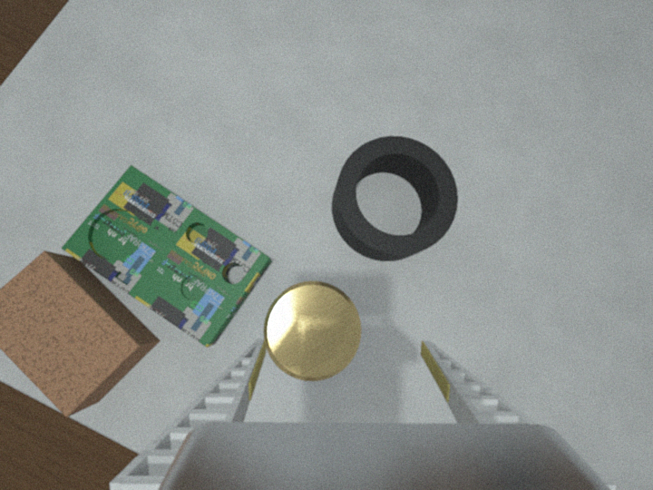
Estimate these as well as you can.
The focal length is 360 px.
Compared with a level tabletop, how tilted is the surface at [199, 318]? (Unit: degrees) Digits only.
0
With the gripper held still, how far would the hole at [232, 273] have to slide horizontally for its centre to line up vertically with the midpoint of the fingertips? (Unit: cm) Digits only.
9
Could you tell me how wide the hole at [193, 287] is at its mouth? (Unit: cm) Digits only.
2
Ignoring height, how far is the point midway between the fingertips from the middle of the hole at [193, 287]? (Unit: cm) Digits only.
11
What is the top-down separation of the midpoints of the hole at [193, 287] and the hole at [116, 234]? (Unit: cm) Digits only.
8
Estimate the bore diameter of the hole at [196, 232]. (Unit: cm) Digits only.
2
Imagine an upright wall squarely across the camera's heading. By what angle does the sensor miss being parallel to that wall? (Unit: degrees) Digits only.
79
